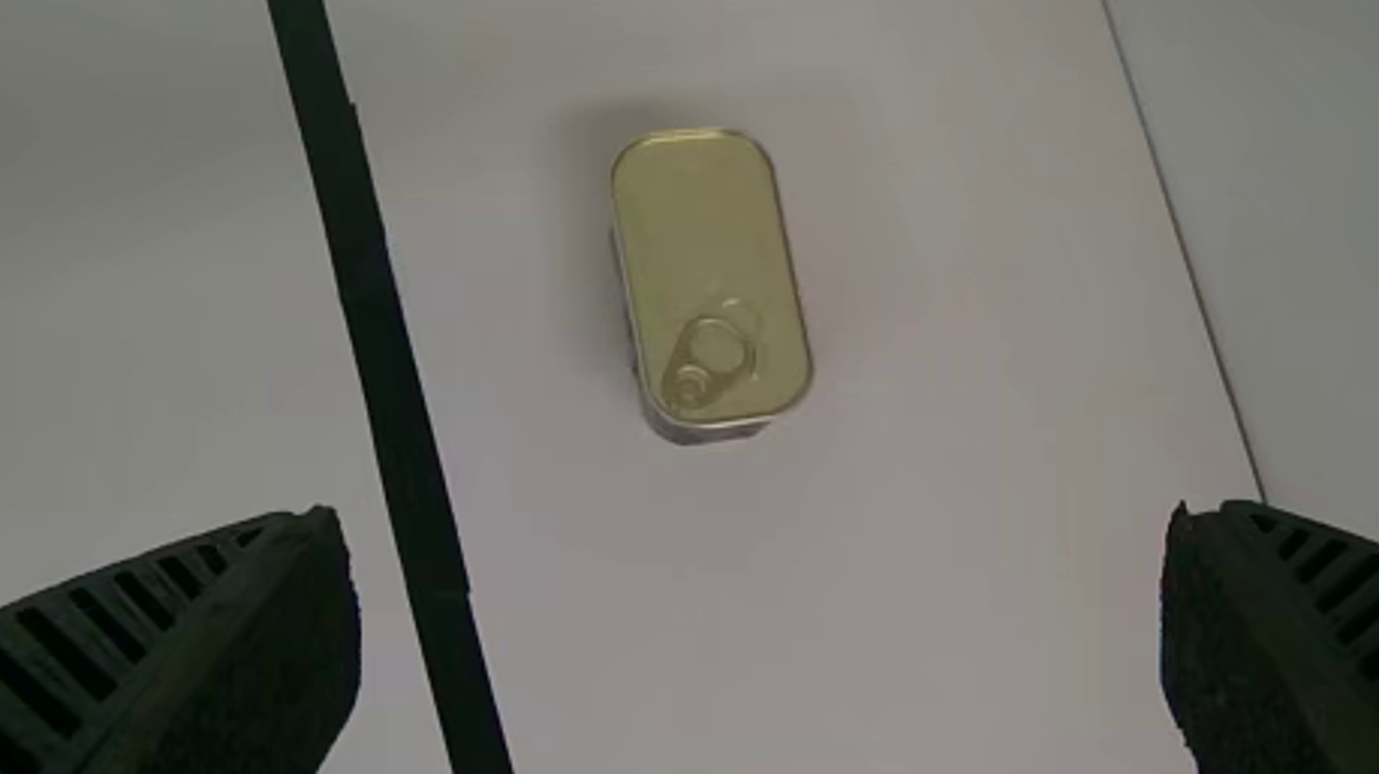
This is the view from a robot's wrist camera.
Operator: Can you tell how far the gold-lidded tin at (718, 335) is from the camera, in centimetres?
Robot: Around 38.5 centimetres.
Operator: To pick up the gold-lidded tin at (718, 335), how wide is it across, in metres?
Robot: 0.054 metres, roughly.
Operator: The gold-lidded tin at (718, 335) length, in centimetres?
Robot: Approximately 10.3 centimetres.
